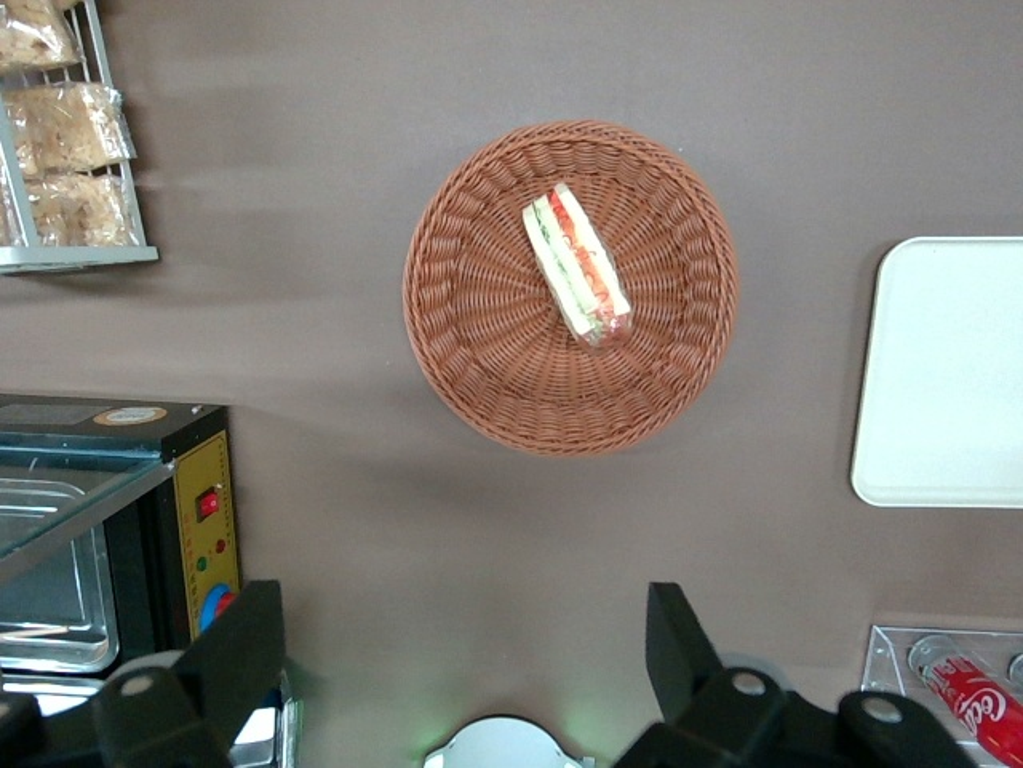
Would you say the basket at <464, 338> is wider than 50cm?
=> no
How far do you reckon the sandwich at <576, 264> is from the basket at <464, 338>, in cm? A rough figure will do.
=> 15cm
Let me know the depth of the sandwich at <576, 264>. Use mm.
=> 496mm
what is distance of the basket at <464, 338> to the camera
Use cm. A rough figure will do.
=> 60cm
